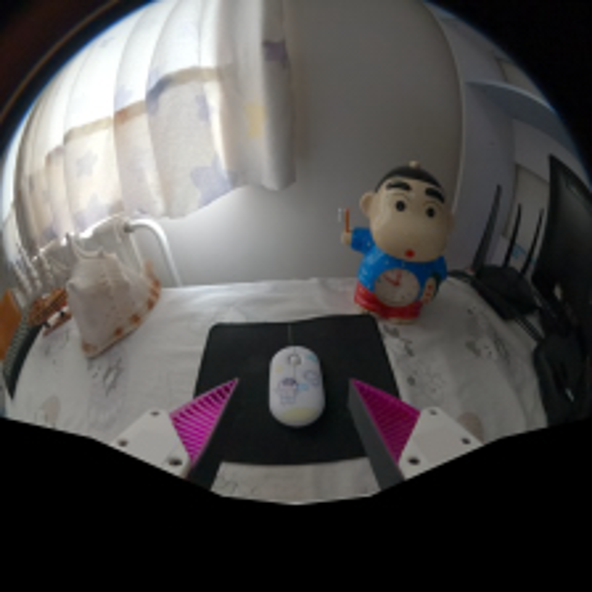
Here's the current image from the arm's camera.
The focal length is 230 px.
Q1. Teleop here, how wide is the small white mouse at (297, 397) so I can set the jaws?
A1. From the image, the width of the small white mouse at (297, 397) is estimated at 2.1 inches.

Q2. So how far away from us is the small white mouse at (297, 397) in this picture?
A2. From where the picture was taken, the small white mouse at (297, 397) is about 8.7 inches away.

